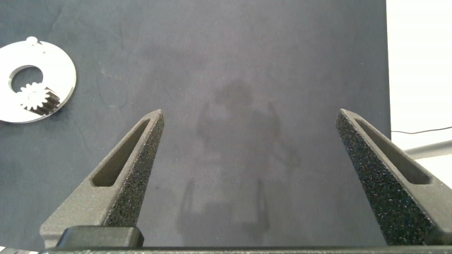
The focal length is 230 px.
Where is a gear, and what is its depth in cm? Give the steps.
Location: (39, 99)
Opposite edges: (29, 110), (46, 86)
Span in the image = √((46 − 29)² + (110 − 86)²) = 29 px
Physical span ≈ 3.9 cm
Distance from the camera = focal length × physical span ÷ span in the image = 230 × 3.9 ÷ 29 = 30.9 cm
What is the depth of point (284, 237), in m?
0.329
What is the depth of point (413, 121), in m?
0.395
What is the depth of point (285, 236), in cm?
32.9
